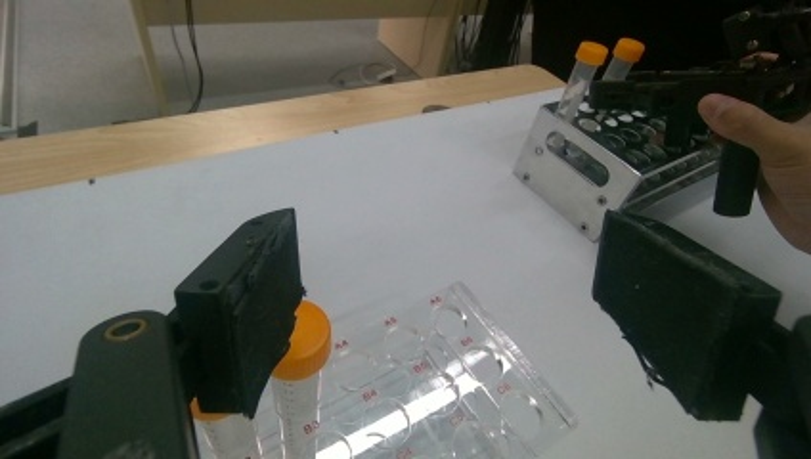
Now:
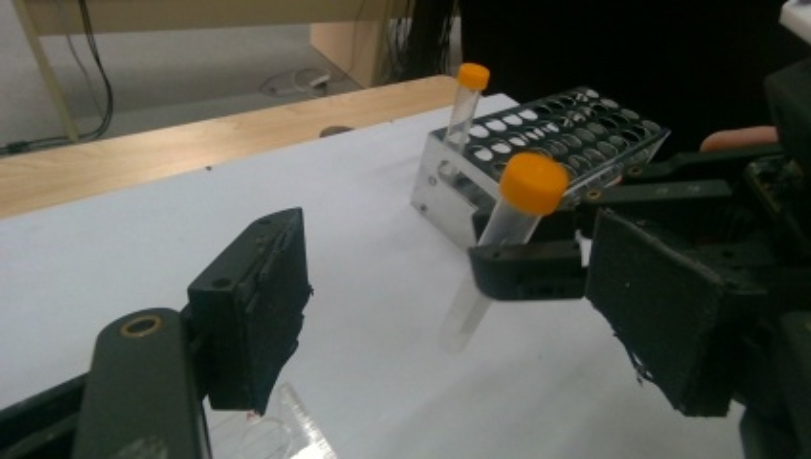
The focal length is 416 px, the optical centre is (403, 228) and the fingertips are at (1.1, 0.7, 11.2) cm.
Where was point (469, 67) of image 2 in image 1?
[589, 45]
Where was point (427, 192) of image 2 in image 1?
[532, 161]
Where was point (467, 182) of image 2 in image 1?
[574, 152]
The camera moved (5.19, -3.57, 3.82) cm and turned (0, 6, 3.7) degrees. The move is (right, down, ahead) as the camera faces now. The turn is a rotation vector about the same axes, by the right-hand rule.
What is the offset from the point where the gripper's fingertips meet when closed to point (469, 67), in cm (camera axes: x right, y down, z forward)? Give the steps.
Same point in image 1: (589, 45)
Lens distortion: small
Without the rotation = (589, 45) rotated by (0, -6, -3.7) degrees = (527, 42)
Disparity in x = 527 - 469 = 58 px
Pixels from centre = 527 - 403 = 124 px
Depth = (focal length * move right - pixels from centre * move ahead) / disparity = (416 * 5.19 - 124 * 3.82) / 58 = (2159.04 - 473.68) / 58 = 1685.36 / 58 = 29.1 cm
Right of the camera = (x - centre x) * depth / focal length = (469 - 403) * 29.1 / 416 = 4.6 cm
Down from the camera = (y - centre y) * depth / focal length = (67 - 228) * 29.1 / 416 = -11.3 cm
Offset = (right, down, depth) - fingertips = (4.6, -11.3, 29.1) - (1.1, 0.7, 11.2) = (3.5, -12.0, 17.9) cm
Is that point where the fingertips would close? no
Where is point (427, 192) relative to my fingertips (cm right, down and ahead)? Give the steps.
Same point in image 1: (532, 161)
Lens distortion: small
Without the rotation = (532, 161) rotated by (0, -6, -3.7) degrees = (481, 156)
Disparity in x = 481 - 427 = 54 px
Pixels from centre = 481 - 403 = 78 px
Depth = (focal length * move right - pixels from centre * move ahead) / disparity = (416 * 5.19 - 78 * 3.82) / 54 = (2159.04 - 297.96) / 54 = 1861.08 / 54 = 34.5 cm
Right of the camera = (x - centre x) * depth / focal length = (427 - 403) * 34.5 / 416 = 2.0 cm
Down from the camera = (y - centre y) * depth / focal length = (192 - 228) * 34.5 / 416 = -3.0 cm
Offset = (right, down, depth) - fingertips = (2.0, -3.0, 34.5) - (1.1, 0.7, 11.2) = (0.9, -3.7, 23.3) cm
Is that point where the fingertips would close? no
